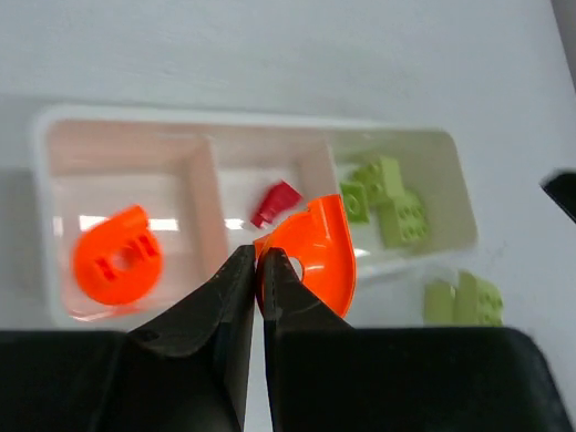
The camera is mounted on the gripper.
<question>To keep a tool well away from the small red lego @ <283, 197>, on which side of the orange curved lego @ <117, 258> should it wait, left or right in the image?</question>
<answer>left</answer>
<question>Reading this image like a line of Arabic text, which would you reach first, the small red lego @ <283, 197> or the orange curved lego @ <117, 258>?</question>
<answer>the small red lego</answer>
